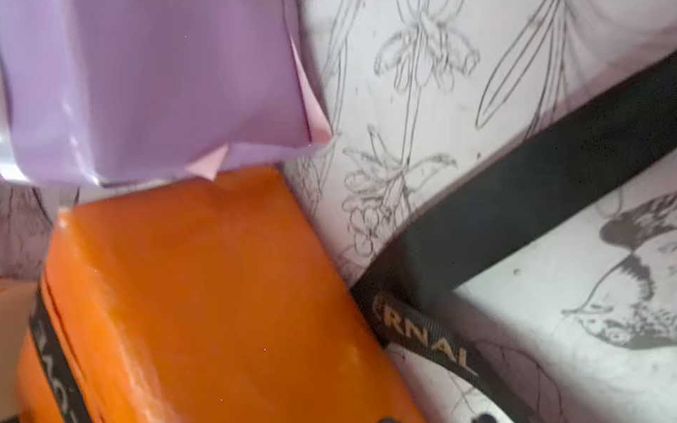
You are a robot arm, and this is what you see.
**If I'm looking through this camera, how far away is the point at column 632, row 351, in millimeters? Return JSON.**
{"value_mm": 122}

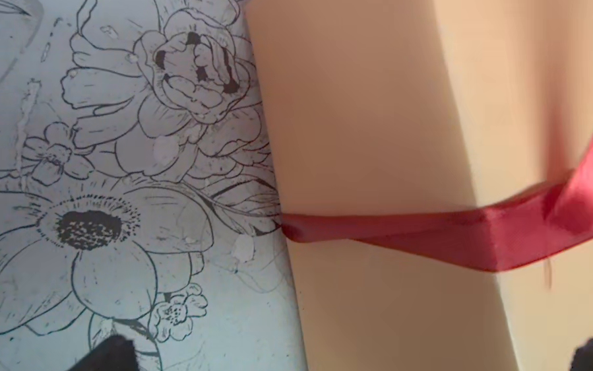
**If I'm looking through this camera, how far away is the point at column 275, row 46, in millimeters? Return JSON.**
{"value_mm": 205}

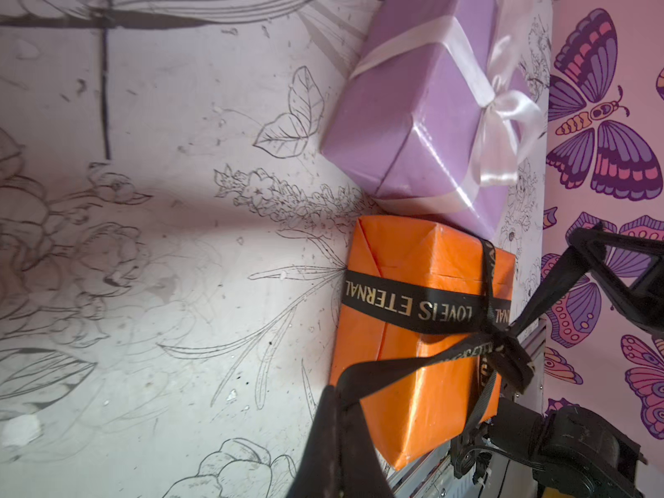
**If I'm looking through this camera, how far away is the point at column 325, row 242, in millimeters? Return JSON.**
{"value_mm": 210}

